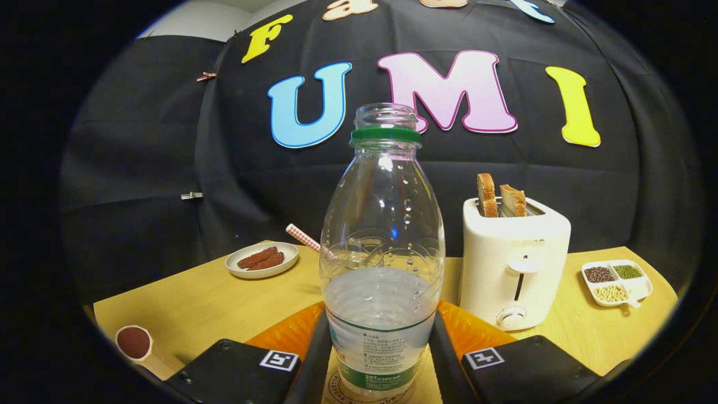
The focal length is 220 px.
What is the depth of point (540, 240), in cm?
17.3
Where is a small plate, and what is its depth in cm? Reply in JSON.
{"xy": [286, 248], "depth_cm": 55.2}
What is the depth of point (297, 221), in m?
0.689
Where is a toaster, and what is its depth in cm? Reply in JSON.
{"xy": [516, 246], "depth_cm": 18.3}
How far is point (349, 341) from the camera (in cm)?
9.6
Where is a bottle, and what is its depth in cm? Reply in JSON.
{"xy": [383, 236], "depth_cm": 9.2}
